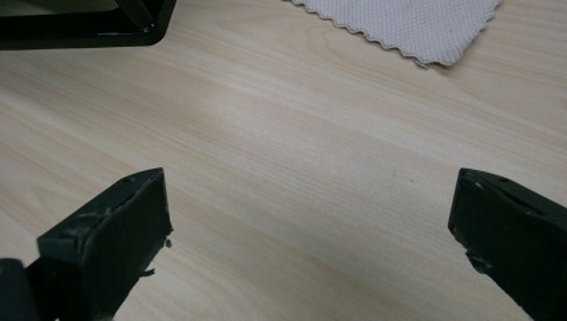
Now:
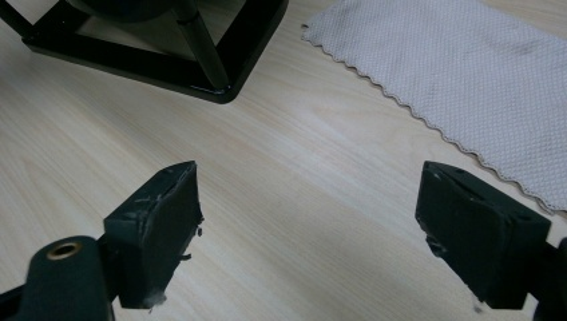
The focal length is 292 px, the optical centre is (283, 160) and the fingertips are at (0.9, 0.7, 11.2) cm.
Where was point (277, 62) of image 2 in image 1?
out of view
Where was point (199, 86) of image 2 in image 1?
[118, 31]
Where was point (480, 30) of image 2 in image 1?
out of view
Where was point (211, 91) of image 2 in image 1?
[134, 33]
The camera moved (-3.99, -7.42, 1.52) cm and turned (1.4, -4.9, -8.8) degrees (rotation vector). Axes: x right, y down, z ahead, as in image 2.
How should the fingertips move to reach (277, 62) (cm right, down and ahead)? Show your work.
Same point in image 1: out of view, so can't triangulate
Depth ≈ 25.9 cm
Right of the camera = (x - centre x) · depth / focal length = (277 - 283) · 25.9 / 292 = -0.5 cm
Down from the camera = (y - centre y) · depth / focal length = (62 - 160) · 25.9 / 292 = -8.7 cm
Offset = (right, down, depth) - fingertips = (-0.5, -8.7, 25.9) - (0.9, 0.7, 11.2) = (-1.4, -9.4, 14.7) cm
Between the fingers? no
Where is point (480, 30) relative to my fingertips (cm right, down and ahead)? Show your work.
Same point in image 1: out of view, so can't triangulate
Depth ≈ 24.2 cm
Right of the camera ≈ 16.6 cm
Down from the camera ≈ -10.9 cm
Offset = (right, down, depth) - fingertips = (16.6, -10.9, 24.2) - (0.9, 0.7, 11.2) = (15.7, -11.6, 13.0) cm
Between the fingers? no
